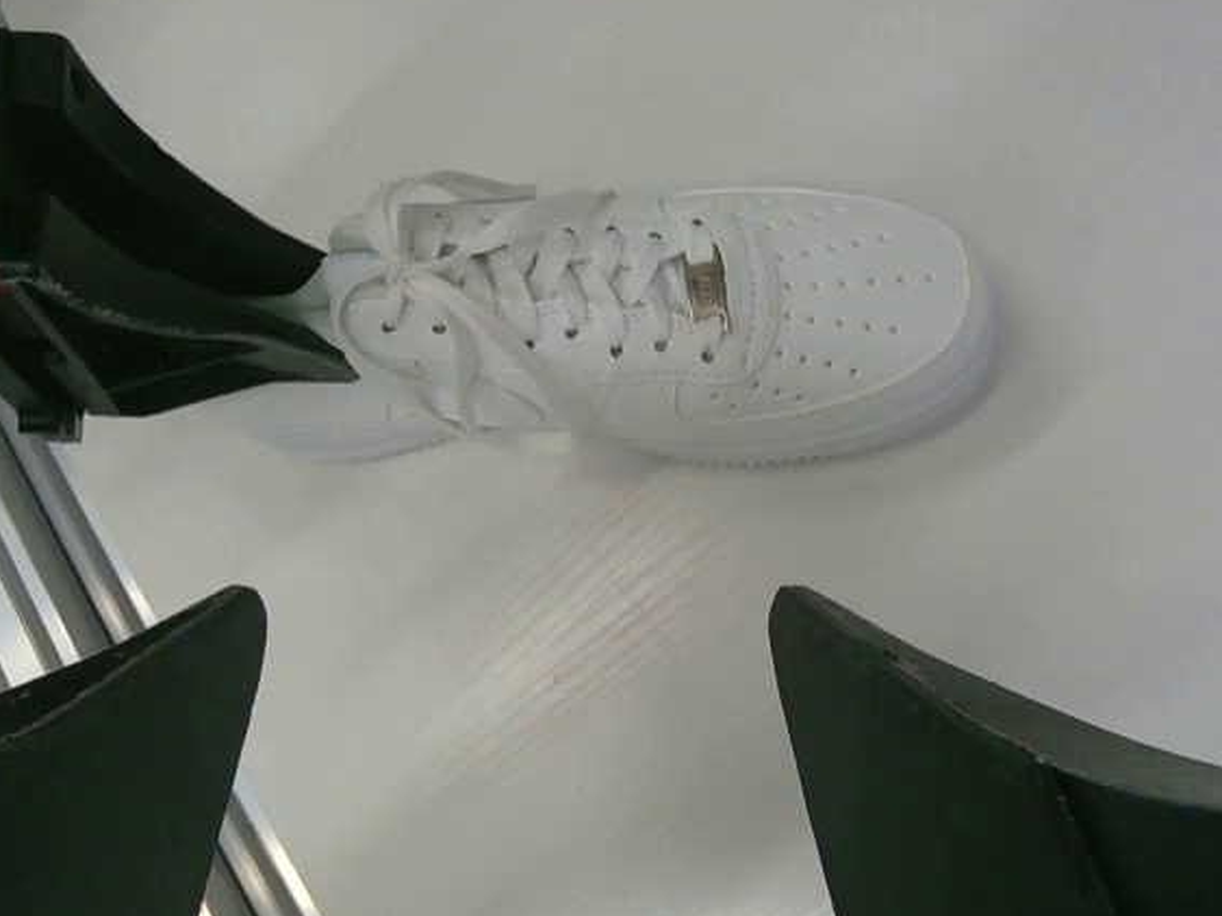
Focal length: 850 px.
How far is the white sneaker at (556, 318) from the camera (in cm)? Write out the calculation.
True span ≈ 21.2 cm
Opposite edges: (308, 316), (987, 323)
Span in pixels = √((987 - 308)² + (323 - 316)²) = 679 px
Distance from the camera = focal length × true span / span in pixels = 850 × 21.2 / 679 = 26.5 cm
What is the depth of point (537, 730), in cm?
31.1
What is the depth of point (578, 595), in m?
0.315
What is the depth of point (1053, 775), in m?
0.073
